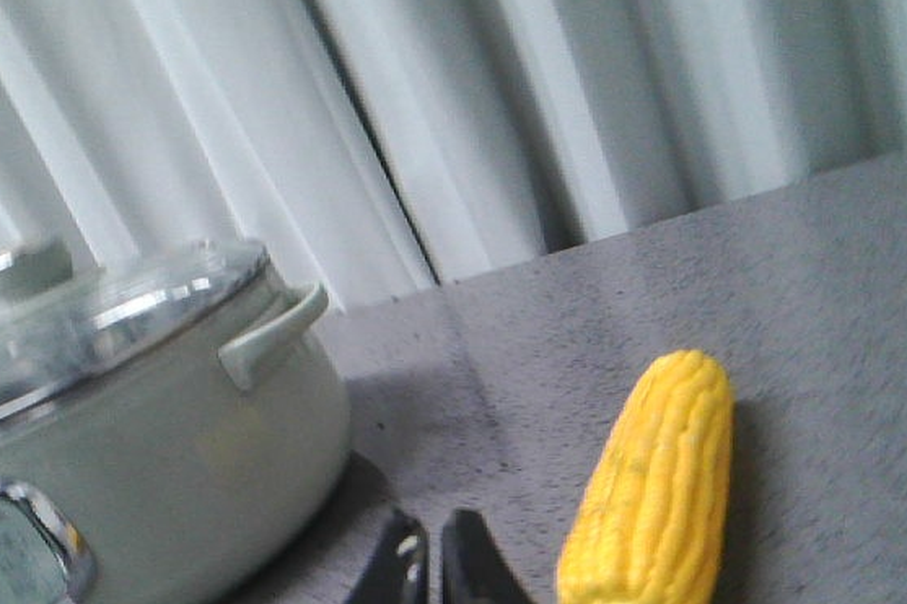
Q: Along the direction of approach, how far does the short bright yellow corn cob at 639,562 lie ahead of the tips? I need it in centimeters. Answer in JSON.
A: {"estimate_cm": 11.8}
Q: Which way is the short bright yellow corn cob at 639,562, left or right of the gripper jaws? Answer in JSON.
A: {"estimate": "right"}
